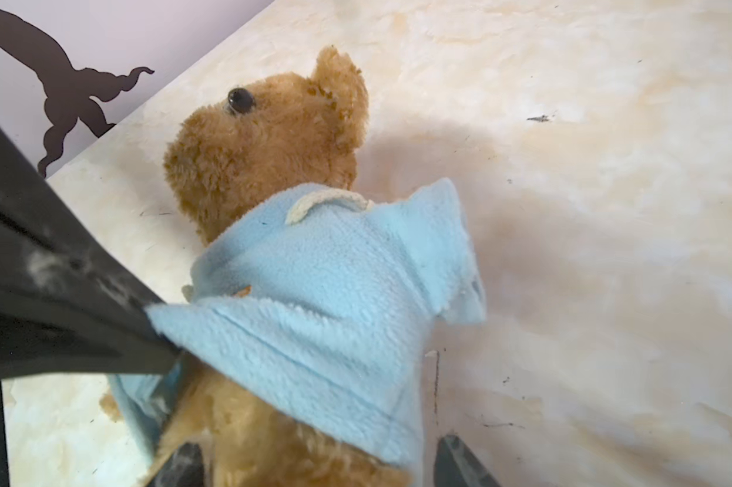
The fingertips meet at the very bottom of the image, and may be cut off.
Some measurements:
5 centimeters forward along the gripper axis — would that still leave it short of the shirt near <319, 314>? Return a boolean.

False

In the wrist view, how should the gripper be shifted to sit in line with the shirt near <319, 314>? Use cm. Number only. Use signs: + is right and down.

0.2, -1.3

